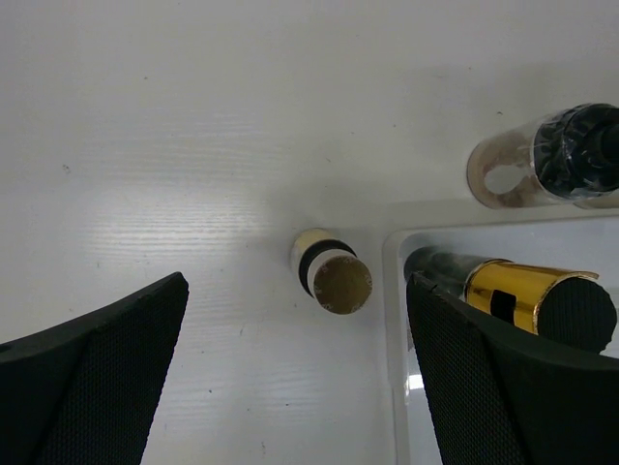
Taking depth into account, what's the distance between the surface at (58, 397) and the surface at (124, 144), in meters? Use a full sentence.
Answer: In the real scene, the surface at (58, 397) and the surface at (124, 144) are separated by 0.28 m, point to point.
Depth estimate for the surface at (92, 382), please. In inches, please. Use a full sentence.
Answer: In this image, the depth of the surface at (92, 382) is roughly 3 in.
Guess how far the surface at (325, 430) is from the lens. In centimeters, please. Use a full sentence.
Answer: Seen from the camera, the surface at (325, 430) lies at a depth of 33 cm.
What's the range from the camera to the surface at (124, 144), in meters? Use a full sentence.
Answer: The surface at (124, 144) lies at roughly 0.31 m from the camera.
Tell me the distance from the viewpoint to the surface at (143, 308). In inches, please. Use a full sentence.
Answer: In this image, the depth of the surface at (143, 308) is roughly 4 in.
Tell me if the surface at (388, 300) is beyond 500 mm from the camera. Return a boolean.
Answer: False
